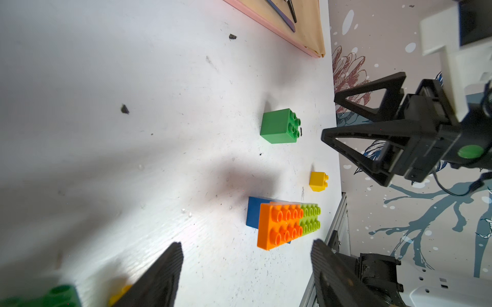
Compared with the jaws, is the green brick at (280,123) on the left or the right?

right

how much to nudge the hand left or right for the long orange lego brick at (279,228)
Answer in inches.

1.2 in to the right

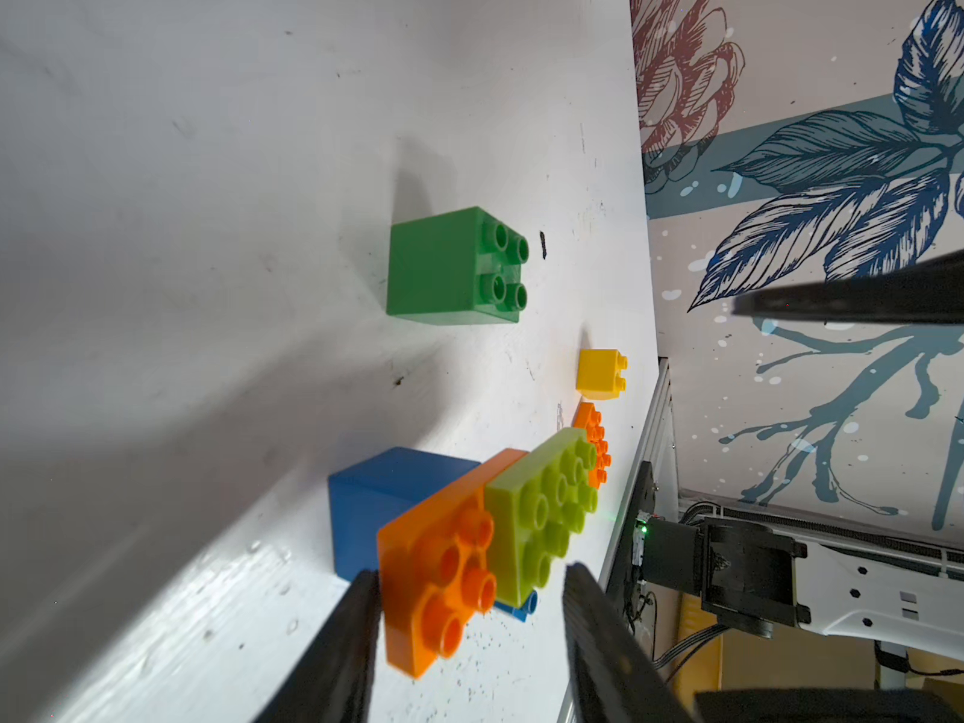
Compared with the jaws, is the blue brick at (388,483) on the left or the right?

left

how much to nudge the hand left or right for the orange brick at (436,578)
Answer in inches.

0.3 in to the left

